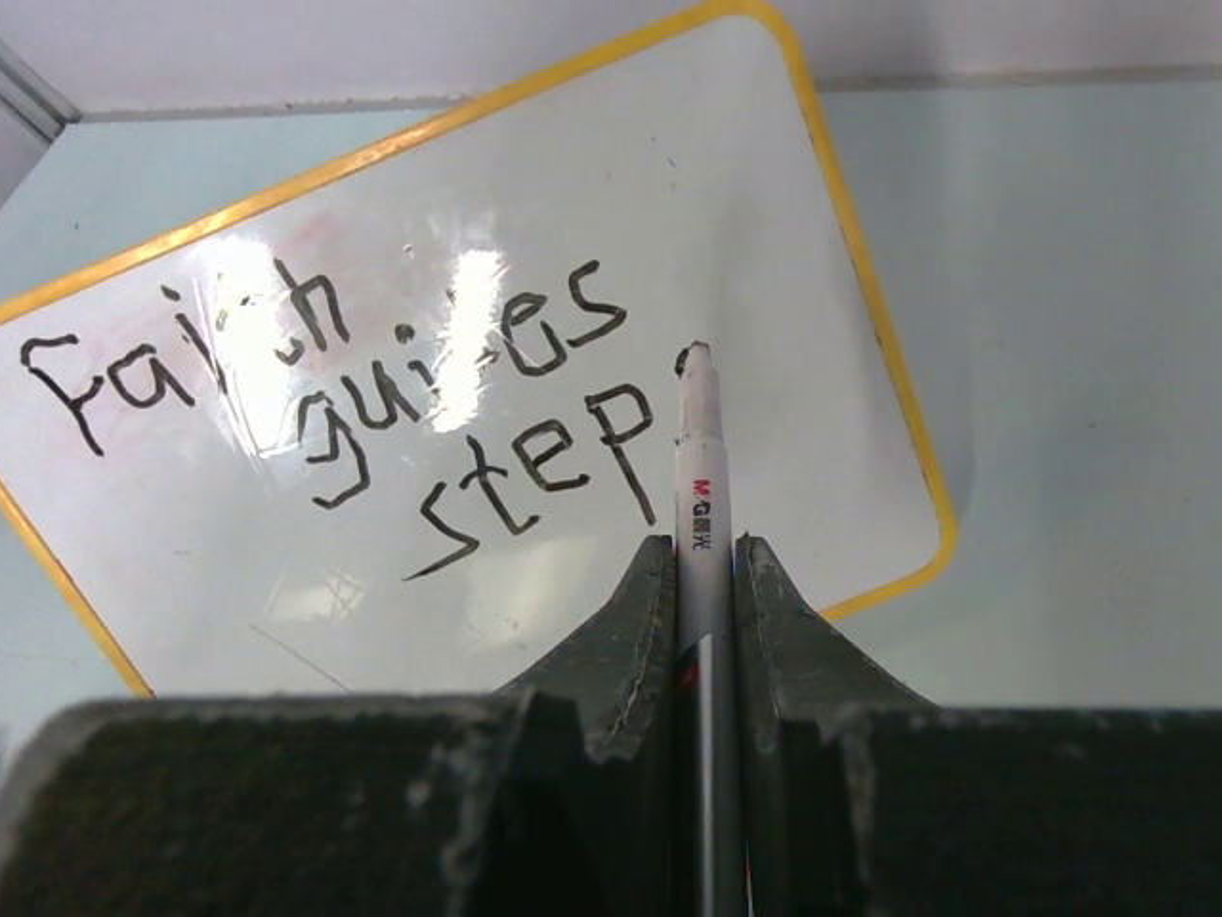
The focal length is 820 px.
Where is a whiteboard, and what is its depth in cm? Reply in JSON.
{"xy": [310, 425], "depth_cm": 26.9}
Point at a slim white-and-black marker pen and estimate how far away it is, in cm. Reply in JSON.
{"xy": [703, 539], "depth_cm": 13.0}
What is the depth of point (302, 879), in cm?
3.0
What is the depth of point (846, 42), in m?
0.457
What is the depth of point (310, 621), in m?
0.290
